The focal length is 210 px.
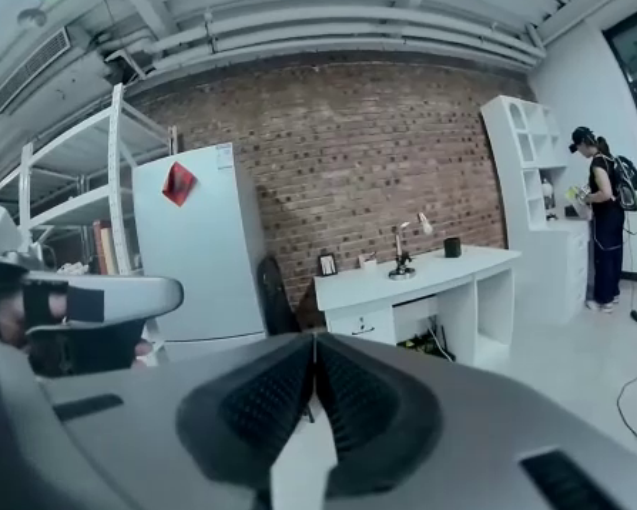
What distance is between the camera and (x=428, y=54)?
1400 mm

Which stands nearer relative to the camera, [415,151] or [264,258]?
[264,258]

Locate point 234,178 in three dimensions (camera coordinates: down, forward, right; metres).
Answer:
(-0.314, 0.824, -0.353)

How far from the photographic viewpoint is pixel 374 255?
5.148 ft

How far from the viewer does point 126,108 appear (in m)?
0.76

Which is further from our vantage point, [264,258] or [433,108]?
[433,108]

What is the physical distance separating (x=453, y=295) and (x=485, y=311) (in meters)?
0.32

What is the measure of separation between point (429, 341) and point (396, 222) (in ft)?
3.17

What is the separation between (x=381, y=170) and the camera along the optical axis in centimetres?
149.6

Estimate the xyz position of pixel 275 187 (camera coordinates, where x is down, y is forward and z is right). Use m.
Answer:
(-0.471, 1.436, -0.300)

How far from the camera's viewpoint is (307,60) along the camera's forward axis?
4.340ft

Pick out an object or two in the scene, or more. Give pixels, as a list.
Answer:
- lamp [402, 252]

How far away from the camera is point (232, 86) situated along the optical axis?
129.5 centimetres

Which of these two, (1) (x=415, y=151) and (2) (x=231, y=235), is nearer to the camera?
(2) (x=231, y=235)

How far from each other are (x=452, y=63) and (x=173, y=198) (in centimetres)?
262.8

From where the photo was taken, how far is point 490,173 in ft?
5.26

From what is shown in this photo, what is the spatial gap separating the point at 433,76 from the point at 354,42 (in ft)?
2.70

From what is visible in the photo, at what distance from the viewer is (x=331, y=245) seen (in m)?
1.53
